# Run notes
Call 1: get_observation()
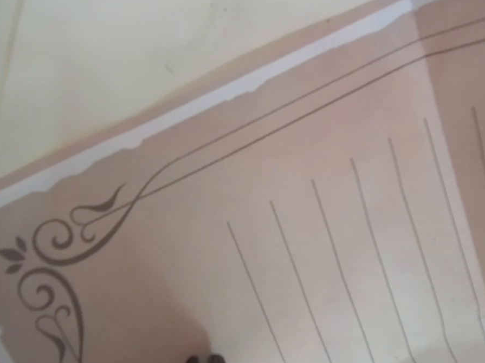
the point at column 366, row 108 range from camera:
10cm.
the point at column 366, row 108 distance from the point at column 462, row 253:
5cm.
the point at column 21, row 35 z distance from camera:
7cm.
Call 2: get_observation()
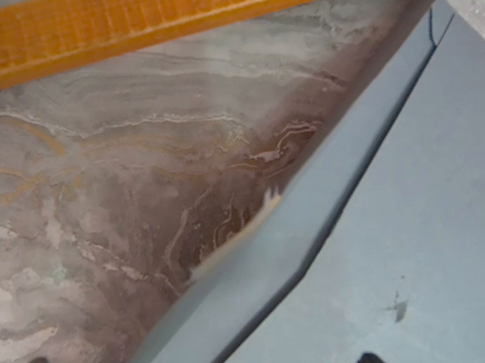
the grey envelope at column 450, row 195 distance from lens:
15cm.
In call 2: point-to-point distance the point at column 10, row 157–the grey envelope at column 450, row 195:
17cm.
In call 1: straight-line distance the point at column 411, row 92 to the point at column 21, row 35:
10cm.
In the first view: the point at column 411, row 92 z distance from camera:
10cm.
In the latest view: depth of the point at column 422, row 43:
14cm.
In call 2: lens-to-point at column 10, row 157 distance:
12cm.
